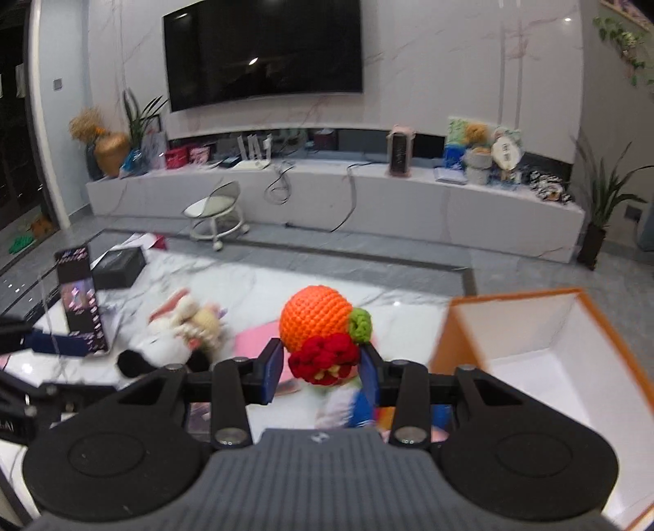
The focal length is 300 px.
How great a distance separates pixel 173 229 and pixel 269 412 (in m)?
1.681

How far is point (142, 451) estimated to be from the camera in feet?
0.148

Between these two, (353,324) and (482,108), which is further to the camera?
(482,108)

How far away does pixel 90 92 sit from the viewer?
1689 millimetres

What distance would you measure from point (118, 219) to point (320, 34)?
192.5cm

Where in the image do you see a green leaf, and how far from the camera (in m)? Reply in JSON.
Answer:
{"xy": [360, 325], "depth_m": 0.128}

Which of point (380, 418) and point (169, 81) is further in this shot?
point (169, 81)

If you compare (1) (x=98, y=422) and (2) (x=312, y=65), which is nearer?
(1) (x=98, y=422)

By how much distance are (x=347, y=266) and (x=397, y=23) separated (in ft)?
4.106

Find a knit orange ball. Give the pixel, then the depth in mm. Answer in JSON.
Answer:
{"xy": [315, 323], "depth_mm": 131}

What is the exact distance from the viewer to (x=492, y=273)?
1.215 m

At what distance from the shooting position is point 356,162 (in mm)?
1550

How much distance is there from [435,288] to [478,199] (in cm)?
50.6

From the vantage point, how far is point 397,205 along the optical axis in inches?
55.24

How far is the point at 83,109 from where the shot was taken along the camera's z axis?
5.631ft

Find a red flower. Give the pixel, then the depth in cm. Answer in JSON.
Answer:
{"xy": [325, 360], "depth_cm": 12.0}

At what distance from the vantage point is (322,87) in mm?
1321

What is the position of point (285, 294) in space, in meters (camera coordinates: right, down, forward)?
(-0.061, 0.032, 0.507)

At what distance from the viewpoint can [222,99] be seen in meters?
1.483

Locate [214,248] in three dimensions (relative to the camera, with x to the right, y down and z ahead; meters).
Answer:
(-0.527, -0.130, 1.441)
